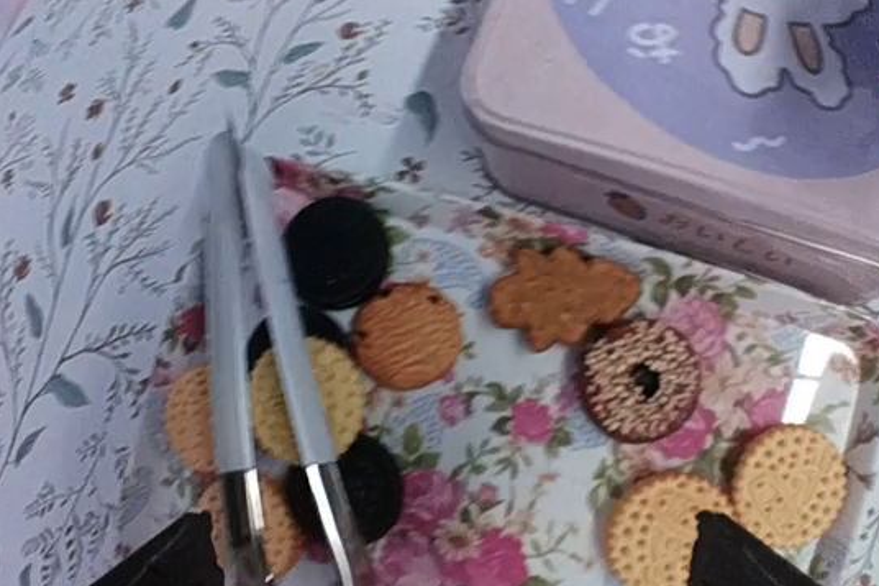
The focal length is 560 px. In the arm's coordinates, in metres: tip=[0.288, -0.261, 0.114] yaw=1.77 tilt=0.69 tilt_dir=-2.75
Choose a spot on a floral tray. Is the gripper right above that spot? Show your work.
Floral tray: pixel (491, 563)
Where the gripper would land: (501, 475)
Error right in the image ~ -0.004 m
Error up in the image ~ -0.035 m
Image right, in the arm's axes = (cos(yaw), sin(yaw)) = (cos(1.77), sin(1.77)) = (-0.198, 0.980)
Image up, in the arm's axes = (-sin(yaw), cos(yaw)) = (-0.980, -0.198)
Move = error right * image right + error up * image up = -0.004 * (-0.198, 0.980) + (-0.035) * (-0.980, -0.198) = (0.035, 0.003) m
Target = tip + move = (0.288, -0.261) + (0.035, 0.003) = (0.323, -0.258) m
Distance to move = sqrt(0.035**2 + 0.003**2) = 0.035 m
Lined up (within 0.02 m)? 0.035 >= 0.02, so no
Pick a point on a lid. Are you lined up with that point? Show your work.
Lid: pixel (730, 45)
Where the gripper would land: (501, 475)
Error right in the image ~ 0.085 m
Error up in the image ~ 0.137 m
Image right, in the arm's axes = (cos(yaw), sin(yaw)) = (cos(1.77), sin(1.77)) = (-0.198, 0.980)
Image up, in the arm's axes = (-sin(yaw), cos(yaw)) = (-0.980, -0.198)
Move = error right * image right + error up * image up = 0.085 * (-0.198, 0.980) + 0.137 * (-0.980, -0.198) = (-0.151, 0.056) m
Target = tip + move = (0.288, -0.261) + (-0.151, 0.056) = (0.137, -0.205) m
Distance to move = sqrt((-0.151)**2 + 0.056**2) = 0.161 m
Lined up (within 0.02 m)? 0.161 >= 0.02, so no
